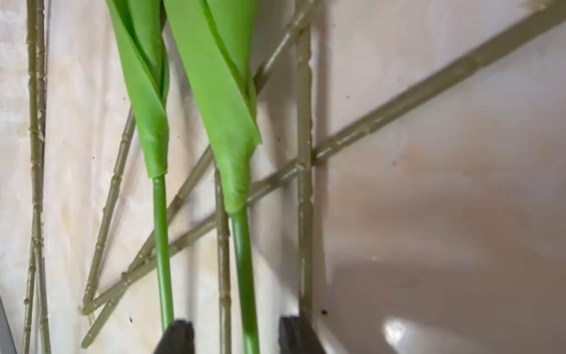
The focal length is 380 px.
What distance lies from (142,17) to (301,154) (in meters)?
0.064

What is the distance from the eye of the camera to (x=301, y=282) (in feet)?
0.377

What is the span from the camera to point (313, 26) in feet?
0.343

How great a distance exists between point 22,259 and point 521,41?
28.5 cm

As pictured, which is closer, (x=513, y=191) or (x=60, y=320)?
(x=513, y=191)

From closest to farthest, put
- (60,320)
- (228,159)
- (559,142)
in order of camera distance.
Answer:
(559,142)
(228,159)
(60,320)

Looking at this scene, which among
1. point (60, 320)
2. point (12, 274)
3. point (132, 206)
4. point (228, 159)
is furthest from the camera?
point (12, 274)

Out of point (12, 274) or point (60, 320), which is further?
point (12, 274)

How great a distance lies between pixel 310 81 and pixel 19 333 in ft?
0.872

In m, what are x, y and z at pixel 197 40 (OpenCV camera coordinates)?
(-0.024, -0.035, 0.097)

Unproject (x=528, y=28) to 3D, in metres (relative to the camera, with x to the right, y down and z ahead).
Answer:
(0.048, -0.028, 0.079)

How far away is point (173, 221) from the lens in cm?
14.5

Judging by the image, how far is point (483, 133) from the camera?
0.086m

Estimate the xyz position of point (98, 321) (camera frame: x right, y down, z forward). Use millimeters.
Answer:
(-92, 66, 182)

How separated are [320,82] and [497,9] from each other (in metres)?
0.042

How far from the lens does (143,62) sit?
0.115 metres

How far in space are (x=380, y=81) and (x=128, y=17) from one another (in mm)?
81

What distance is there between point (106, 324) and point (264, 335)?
0.098 meters

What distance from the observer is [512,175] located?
0.084m

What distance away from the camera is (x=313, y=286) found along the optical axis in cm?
11.3

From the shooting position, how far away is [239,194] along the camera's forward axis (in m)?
0.103

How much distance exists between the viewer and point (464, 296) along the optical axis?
92 millimetres
